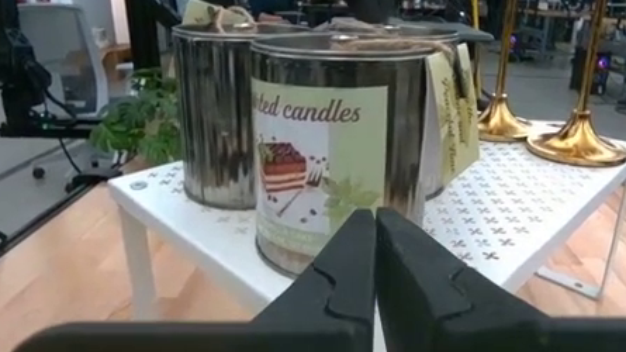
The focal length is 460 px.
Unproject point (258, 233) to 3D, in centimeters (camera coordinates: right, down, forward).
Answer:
(-2.3, 2.4, 20.1)

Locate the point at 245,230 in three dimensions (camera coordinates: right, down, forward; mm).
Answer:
(-32, 25, 221)

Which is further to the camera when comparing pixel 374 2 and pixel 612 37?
pixel 612 37

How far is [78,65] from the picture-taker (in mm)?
2327

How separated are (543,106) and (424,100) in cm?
433.9

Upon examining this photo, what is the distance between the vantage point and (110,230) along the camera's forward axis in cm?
51.0

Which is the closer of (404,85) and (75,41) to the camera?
(404,85)

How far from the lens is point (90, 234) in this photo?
0.500 meters

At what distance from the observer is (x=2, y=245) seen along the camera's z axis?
1.560ft

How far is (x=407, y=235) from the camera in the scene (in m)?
0.088

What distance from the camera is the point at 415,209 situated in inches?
7.07

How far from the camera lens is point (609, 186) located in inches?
10.77

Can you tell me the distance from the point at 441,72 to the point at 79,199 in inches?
21.52

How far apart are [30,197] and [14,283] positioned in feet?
7.922

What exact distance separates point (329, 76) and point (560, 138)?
9.53 inches

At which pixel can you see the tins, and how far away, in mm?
[336,148], 158 mm

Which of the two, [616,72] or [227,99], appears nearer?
[227,99]

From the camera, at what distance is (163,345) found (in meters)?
0.037
